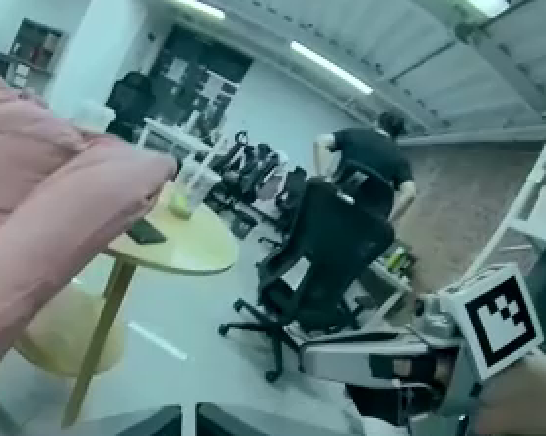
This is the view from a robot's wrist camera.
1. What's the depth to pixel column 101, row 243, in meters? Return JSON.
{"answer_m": 0.228}
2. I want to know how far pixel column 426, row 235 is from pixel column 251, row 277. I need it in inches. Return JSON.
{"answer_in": 76.8}
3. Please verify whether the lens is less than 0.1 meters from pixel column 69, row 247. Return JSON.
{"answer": false}
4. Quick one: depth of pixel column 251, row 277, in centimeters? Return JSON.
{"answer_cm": 268.2}
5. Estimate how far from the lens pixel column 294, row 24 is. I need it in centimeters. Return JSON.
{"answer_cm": 398.2}
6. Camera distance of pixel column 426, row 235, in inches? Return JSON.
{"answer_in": 126.1}
